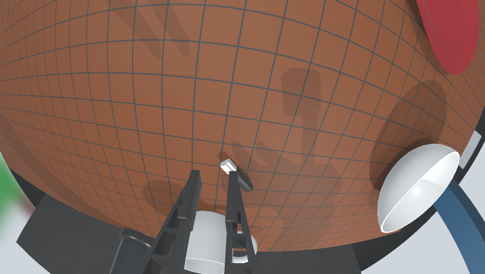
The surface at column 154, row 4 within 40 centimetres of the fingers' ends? yes
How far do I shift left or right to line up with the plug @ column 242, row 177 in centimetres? Should be 1.8 centimetres right.
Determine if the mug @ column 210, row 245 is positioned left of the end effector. yes
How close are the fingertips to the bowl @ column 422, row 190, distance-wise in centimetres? That's about 38.3 centimetres.
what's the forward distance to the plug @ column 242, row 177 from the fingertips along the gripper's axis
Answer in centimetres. Roughly 6.4 centimetres.
